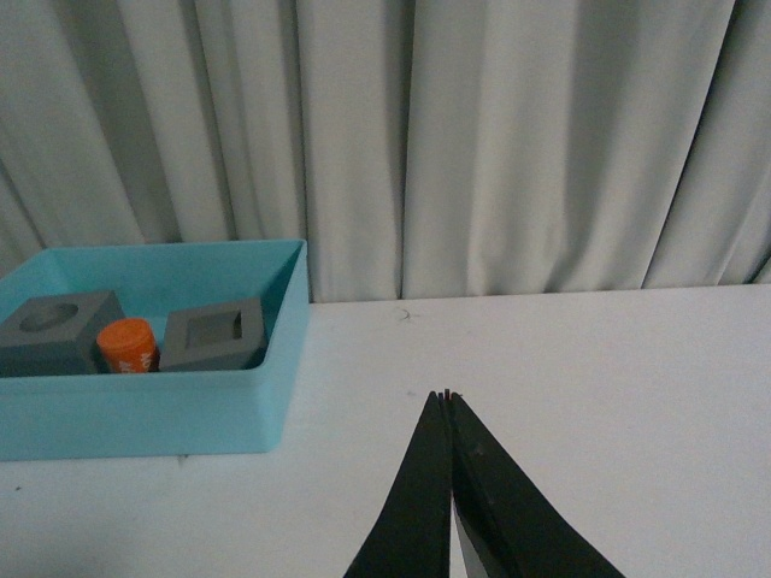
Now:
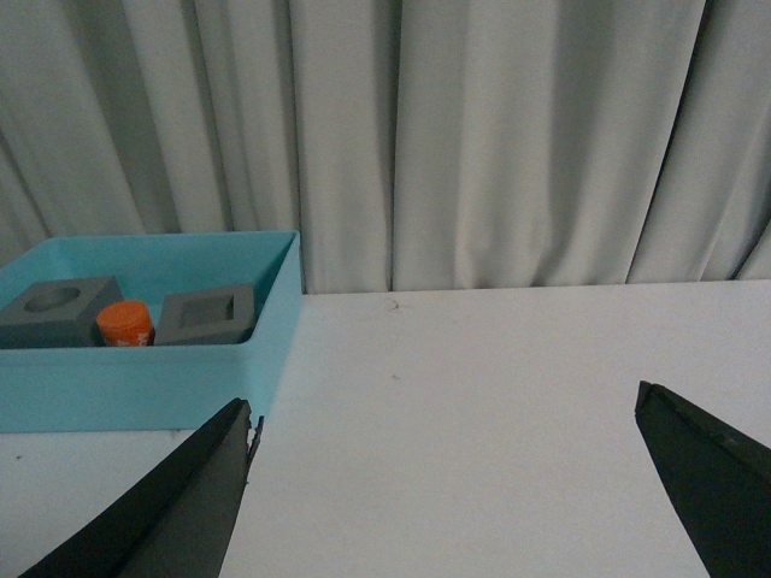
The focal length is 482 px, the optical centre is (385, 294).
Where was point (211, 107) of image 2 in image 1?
[213, 111]
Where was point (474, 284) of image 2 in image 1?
[486, 291]
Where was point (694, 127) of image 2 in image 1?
[719, 128]
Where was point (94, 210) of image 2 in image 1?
[90, 219]
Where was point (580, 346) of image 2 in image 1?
[599, 357]
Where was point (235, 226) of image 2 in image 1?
[238, 234]
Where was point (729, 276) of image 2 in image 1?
[747, 280]
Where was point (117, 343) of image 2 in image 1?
[119, 365]
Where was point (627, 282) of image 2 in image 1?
[643, 287]
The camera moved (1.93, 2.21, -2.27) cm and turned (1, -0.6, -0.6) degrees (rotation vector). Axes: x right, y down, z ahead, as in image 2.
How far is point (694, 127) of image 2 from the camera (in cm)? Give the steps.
Same point in image 1: (719, 128)
Lens distortion: small
Without the rotation = (719, 128) rotated by (-1, 0.6, 0.6) degrees = (726, 140)
Shift in x = 726 - 694 = 32 px
Pixels from centre = 726 - 385 = 341 px
Depth = (focal length * move right - pixels from centre * move ahead) / shift = (482 * 1.93 - 341 * (-2.27)) / 32 = (930.26 - (-774.07)) / 32 = 1704.33 / 32 = 53.3 cm
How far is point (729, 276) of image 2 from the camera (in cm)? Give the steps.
Same point in image 1: (747, 280)
Lens distortion: small
Without the rotation = (747, 280) rotated by (-1, 0.6, 0.6) degrees = (755, 292)
Shift in x = 755 - 729 = 26 px
Pixels from centre = 755 - 385 = 370 px
Depth = (focal length * move right - pixels from centre * move ahead) / shift = (482 * 1.93 - 370 * (-2.27)) / 26 = (930.26 - (-839.9)) / 26 = 1770.16 / 26 = 68.1 cm
